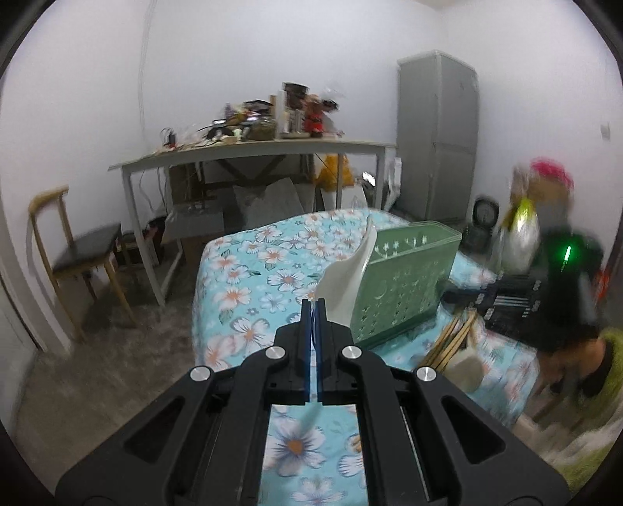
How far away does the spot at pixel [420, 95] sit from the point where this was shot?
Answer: Approximately 1756 mm.
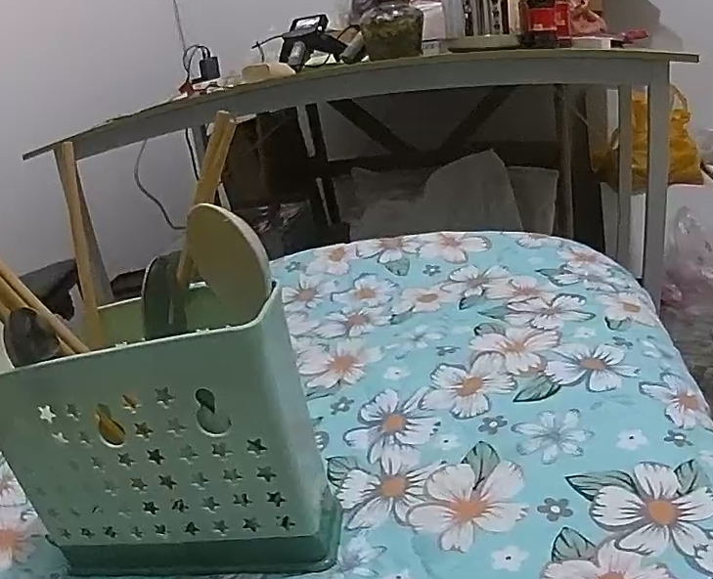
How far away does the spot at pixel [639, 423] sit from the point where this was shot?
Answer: Approximately 340 mm.
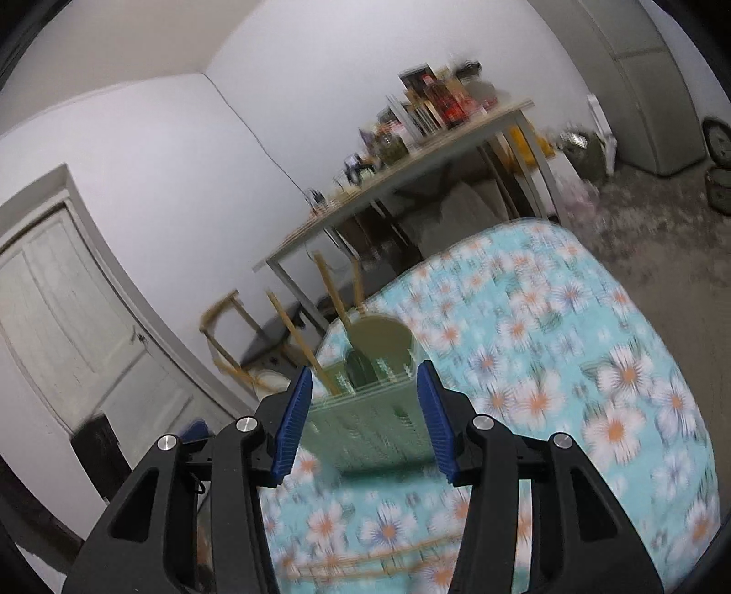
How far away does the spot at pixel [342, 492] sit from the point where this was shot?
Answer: Approximately 297 mm.
